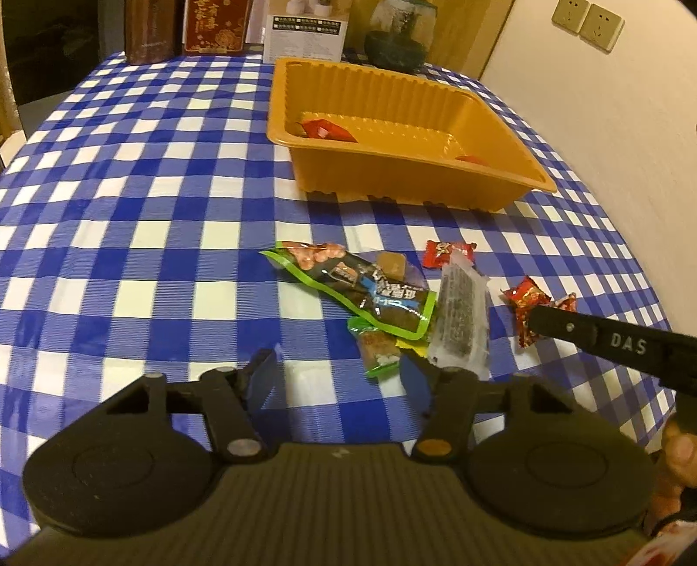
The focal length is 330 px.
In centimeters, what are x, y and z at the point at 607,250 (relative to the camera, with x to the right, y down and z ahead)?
(37.6, -3.5, 34.1)

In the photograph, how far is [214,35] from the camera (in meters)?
0.410

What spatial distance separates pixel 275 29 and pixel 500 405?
561mm

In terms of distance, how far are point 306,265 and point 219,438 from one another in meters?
0.141

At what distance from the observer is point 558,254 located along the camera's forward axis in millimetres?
302

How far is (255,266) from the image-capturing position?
0.704ft

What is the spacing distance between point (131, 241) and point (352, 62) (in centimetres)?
52.4

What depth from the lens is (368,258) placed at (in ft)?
0.787

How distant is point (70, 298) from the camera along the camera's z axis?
0.162m

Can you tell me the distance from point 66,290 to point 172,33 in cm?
48.2

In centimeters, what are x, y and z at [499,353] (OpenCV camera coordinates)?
(11.5, 5.7, 21.0)

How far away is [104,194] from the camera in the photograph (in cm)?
21.9

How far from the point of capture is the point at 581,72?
38.8 cm

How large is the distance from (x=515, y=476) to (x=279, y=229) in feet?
0.724

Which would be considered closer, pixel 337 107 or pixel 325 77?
pixel 325 77

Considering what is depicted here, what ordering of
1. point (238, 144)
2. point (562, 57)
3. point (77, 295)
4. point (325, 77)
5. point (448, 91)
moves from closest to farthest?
point (77, 295), point (238, 144), point (325, 77), point (448, 91), point (562, 57)

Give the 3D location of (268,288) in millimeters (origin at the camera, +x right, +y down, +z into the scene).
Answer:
(-46, 8, 206)

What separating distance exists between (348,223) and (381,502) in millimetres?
227

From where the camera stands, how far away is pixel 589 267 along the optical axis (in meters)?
0.304

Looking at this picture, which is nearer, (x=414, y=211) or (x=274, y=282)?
(x=274, y=282)

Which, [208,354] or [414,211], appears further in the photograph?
[414,211]

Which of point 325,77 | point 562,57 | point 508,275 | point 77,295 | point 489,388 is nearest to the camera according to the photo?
point 489,388

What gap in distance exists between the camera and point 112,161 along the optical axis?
243 mm
